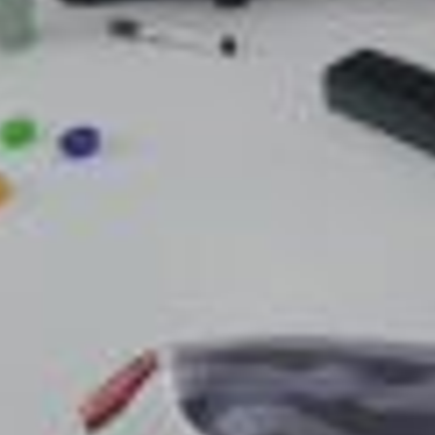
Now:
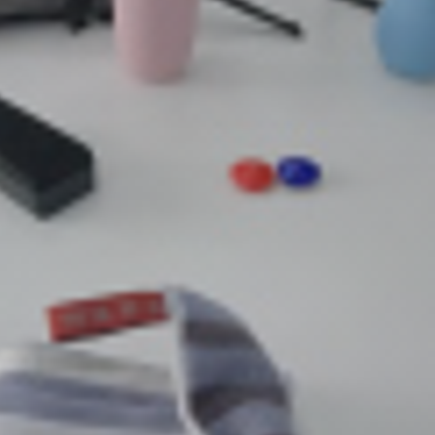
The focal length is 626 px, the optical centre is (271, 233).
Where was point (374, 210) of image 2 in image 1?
out of view
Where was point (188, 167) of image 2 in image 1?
out of view
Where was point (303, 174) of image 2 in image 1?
out of view
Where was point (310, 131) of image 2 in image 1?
out of view
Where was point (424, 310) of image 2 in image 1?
out of view
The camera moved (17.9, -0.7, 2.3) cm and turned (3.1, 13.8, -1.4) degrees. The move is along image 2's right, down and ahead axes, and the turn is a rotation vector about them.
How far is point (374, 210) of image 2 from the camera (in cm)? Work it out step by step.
Same point in image 1: out of view, so can't triangulate
Depth by eye ≈ 43.2 cm
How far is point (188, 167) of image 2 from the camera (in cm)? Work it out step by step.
Same point in image 1: out of view, so can't triangulate
Depth by eye ≈ 44.8 cm
